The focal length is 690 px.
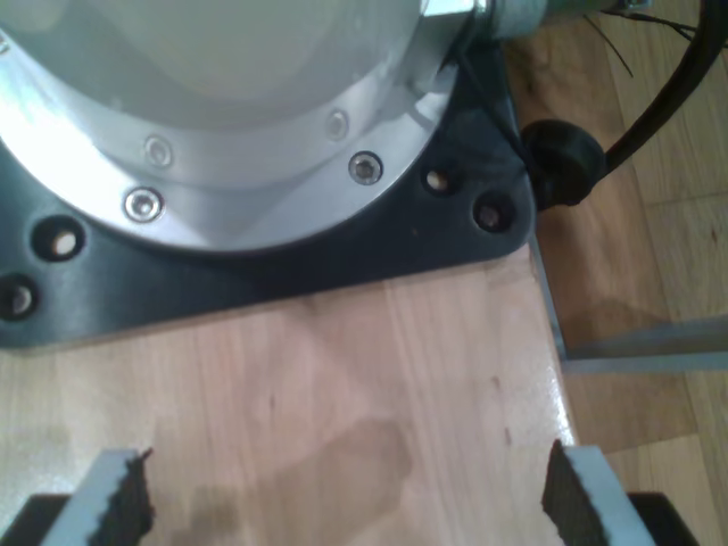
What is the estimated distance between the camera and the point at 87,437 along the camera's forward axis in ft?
0.566

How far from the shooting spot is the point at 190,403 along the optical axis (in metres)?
0.177

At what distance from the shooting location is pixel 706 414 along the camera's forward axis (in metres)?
0.989

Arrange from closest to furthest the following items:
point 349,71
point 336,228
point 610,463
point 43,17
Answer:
point 43,17, point 349,71, point 336,228, point 610,463

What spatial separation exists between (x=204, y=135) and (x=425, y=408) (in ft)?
0.350

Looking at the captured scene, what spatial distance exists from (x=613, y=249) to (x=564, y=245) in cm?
7.6

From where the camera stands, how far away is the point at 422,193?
170 mm

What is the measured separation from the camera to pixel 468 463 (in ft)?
0.607

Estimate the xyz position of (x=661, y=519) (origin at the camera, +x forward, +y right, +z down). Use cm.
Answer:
(11.3, 4.8, 3.9)

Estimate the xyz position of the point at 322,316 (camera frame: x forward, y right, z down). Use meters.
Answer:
(0.185, -0.011, 0.010)

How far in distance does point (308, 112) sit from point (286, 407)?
9.7 cm

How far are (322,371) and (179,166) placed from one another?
8.1 cm

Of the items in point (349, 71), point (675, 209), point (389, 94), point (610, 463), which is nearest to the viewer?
point (349, 71)

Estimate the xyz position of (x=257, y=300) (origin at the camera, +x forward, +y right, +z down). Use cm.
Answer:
(16.8, -2.6, 0.5)

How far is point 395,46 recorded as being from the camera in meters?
0.098

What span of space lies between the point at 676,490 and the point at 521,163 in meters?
0.930

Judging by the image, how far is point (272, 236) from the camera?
16.2 cm

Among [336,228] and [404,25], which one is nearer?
[404,25]

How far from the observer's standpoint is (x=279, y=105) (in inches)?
3.83

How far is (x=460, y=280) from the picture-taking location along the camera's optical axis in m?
0.191

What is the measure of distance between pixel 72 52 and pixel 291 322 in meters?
0.109

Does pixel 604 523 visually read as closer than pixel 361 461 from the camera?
Yes

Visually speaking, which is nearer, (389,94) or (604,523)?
(604,523)
